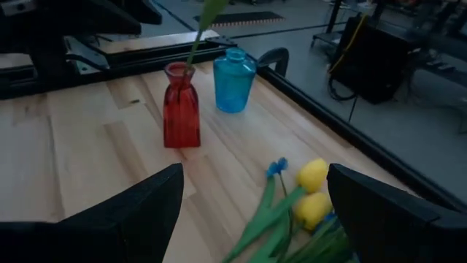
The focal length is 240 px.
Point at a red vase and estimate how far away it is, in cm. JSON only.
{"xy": [181, 106], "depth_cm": 30.3}
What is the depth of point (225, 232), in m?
0.25
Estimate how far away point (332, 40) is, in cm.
270.6
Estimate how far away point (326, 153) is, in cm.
35.7
